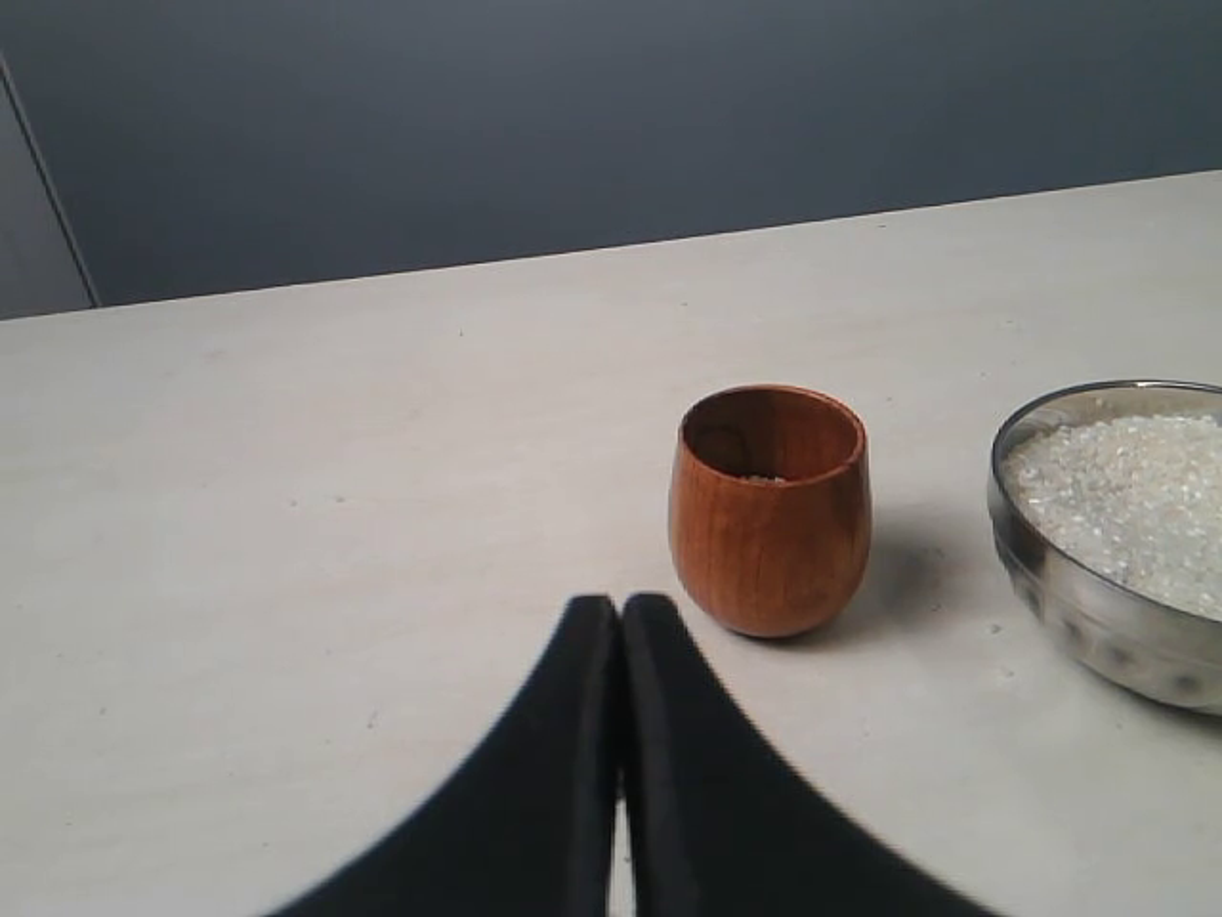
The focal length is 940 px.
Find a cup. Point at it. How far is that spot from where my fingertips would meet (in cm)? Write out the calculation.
Where the fingertips would meet: pixel (622, 666), depth ≈ 12.0 cm
Cup: pixel (757, 491), depth ≈ 31.3 cm
Ahead = object depth - fingertip depth = 31.3 - 12.0 = 19.3 cm
Right of the fingertips ≈ 4.8 cm
Down from the fingertips ≈ -0.7 cm
Total distance = sqrt(ahead^2 + right^2 + down^2) = sqrt(19.3^2 + 4.8^2 + (-0.7)^2) = 19.9 cm
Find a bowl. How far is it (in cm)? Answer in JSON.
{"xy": [1152, 648], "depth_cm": 28.5}
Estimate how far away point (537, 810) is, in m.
0.071
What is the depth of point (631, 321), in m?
0.604
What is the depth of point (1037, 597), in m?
0.316
